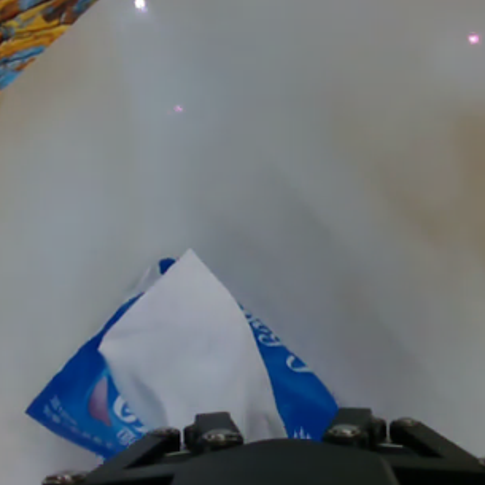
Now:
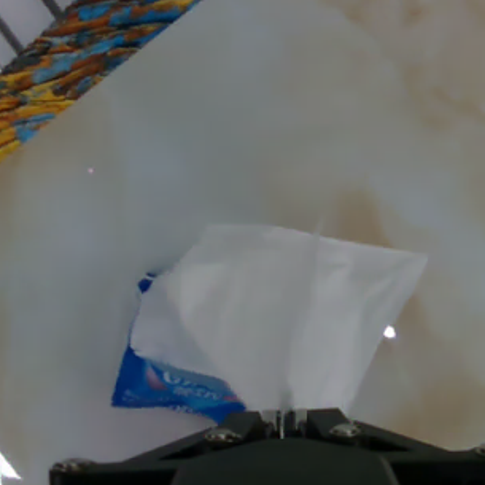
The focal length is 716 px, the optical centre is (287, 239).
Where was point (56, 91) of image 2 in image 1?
[48, 16]
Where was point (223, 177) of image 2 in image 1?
[273, 109]
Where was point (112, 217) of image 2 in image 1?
[115, 183]
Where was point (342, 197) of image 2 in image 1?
[457, 123]
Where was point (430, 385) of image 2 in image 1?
out of view
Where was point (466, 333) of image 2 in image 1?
out of view
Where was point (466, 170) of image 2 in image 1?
out of view
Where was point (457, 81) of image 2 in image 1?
out of view
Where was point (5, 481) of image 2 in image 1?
out of view
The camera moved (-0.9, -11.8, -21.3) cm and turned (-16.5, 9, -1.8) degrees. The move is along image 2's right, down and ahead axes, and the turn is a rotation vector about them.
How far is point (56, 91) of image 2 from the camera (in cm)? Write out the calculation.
Match in image 1: (48, 16)
Lens distortion: small
Corrected for the turn = (48, 16) rotated by (16.5, -9, 1.8) degrees = (-124, -282)
Parallax in y = -282 - 91 = -373 px
Pixels from centre = -282 - 239 = -521 px
Depth = (focal length × move down - pixels from centre × move ahead) / parallax = (716 × (-11.8) - (-521) × (-21.3)) / (-373) = (-8448.8 - 11097.3) / (-373) = -19546.1 / (-373) = 52.4 cm
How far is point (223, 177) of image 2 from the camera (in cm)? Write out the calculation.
Match in image 1: (273, 109)
Lens distortion: small
Corrected for the turn = (273, 109) rotated by (16.5, -9, 1.8) degrees = (159, -129)
Parallax in y = -129 - 177 = -306 px
Pixels from centre = -129 - 239 = -368 px
Depth = (focal length × move down - pixels from centre × move ahead) / parallax = (716 × (-11.8) - (-368) × (-21.3)) / (-306) = (-8448.8 - 7838.4) / (-306) = -16287.2 / (-306) = 53.2 cm
